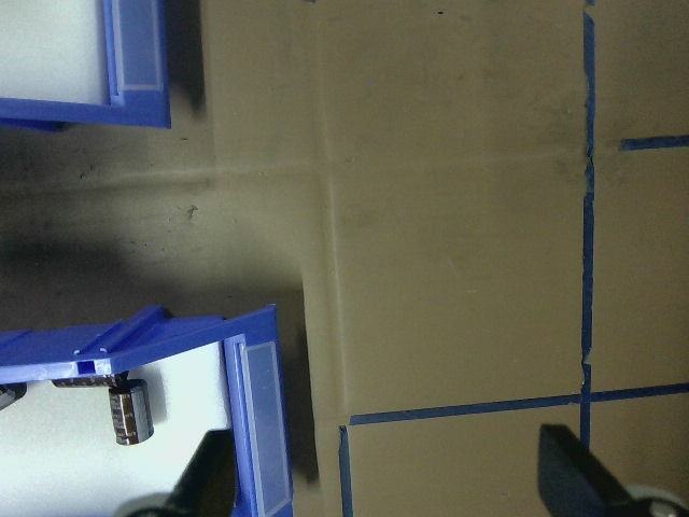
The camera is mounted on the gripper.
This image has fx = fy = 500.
Camera distance of point (x=455, y=71)?
A) 6.0 cm
B) 42.3 cm
C) 22.1 cm
D) 11.6 cm
=> B)
I'd like the distance from the camera to point (x=264, y=237).
A) 43.8 cm
B) 72.8 cm
=> A)
How far does point (x=497, y=239) sit from point (x=455, y=71)?
A) 29.3 cm
B) 15.1 cm
C) 7.8 cm
=> B)
Quick one: depth of point (x=28, y=474)?
A) 96.6 cm
B) 20.6 cm
C) 209.0 cm
D) 44.6 cm
=> D)
depth from camera for point (x=116, y=402)
A) 97.3 cm
B) 63.4 cm
C) 41.3 cm
=> C)
Could you estimate how far point (x=483, y=483) is from the camera?
A) 49.5 cm
B) 23.0 cm
=> A)
depth of point (x=497, y=239)
A) 26.1 cm
B) 45.1 cm
=> B)
